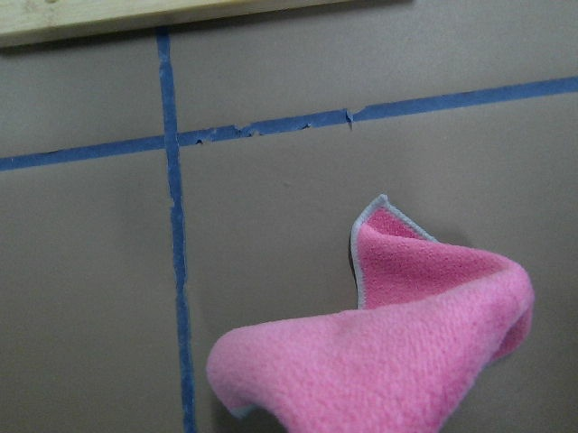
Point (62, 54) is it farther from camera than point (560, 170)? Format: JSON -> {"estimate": true}
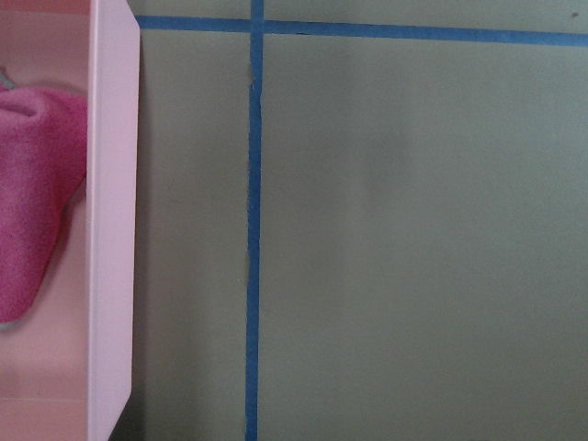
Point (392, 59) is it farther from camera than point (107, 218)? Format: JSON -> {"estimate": true}
